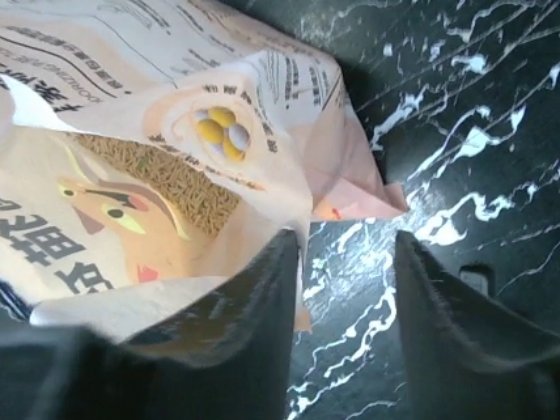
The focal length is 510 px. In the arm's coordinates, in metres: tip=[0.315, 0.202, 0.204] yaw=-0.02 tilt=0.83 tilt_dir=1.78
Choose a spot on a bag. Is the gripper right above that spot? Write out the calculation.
Bag: pixel (130, 132)
Spot straight below the gripper: (424, 186)
Gap right in the picture ≈ -0.060 m
Gap up in the picture ≈ 0.033 m
Picture right, in the arm's axes = (cos(yaw), sin(yaw)) = (cos(-0.02), sin(-0.02)) = (1.000, -0.020)
Picture up, in the arm's axes = (-sin(yaw), cos(yaw)) = (0.020, 1.000)
Move = gap right * picture right + gap up * picture up = -0.060 * (1.000, -0.020) + 0.033 * (0.020, 1.000) = (-0.059, 0.034) m
New position = tip + move = (0.315, 0.202) + (-0.059, 0.034) = (0.256, 0.236) m
Distance to move = sqrt((-0.059)^2 + 0.034^2) = 0.068 m
Lined up (within 0.02 m)? 0.068 >= 0.02, so no
